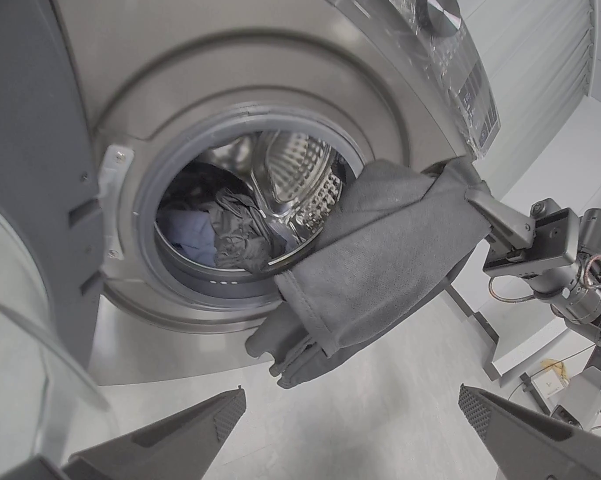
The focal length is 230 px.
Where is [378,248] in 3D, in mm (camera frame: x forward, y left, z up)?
(163, -58, -6)

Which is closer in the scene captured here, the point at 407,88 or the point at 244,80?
the point at 244,80

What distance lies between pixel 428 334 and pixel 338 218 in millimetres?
1472

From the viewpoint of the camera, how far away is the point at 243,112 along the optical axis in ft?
0.646

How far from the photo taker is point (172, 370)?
42.1 cm

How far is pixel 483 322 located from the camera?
6.343 ft

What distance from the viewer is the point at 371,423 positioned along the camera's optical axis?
0.586m

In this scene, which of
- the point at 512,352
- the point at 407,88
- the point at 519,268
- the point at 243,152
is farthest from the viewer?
the point at 512,352

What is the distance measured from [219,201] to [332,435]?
69.2 centimetres

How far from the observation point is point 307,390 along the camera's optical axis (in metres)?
0.613

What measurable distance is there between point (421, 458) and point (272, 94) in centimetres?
106.9

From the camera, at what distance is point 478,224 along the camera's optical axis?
0.510 feet

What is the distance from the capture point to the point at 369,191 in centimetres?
18.0

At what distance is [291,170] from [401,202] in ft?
1.520

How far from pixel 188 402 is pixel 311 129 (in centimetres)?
60.5

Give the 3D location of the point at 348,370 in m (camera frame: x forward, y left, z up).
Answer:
(0.745, -0.166, -0.485)

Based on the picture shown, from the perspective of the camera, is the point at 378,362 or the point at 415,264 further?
the point at 378,362

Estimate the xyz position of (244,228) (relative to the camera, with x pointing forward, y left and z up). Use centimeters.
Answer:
(52.6, 12.8, 2.7)

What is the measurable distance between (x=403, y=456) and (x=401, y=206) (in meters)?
0.865

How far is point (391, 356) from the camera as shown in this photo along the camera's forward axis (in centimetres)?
91.8

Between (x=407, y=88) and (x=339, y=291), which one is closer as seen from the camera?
(x=339, y=291)

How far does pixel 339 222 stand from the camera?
18.4 centimetres

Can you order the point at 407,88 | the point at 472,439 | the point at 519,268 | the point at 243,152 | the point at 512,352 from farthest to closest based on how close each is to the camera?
the point at 512,352, the point at 472,439, the point at 243,152, the point at 407,88, the point at 519,268
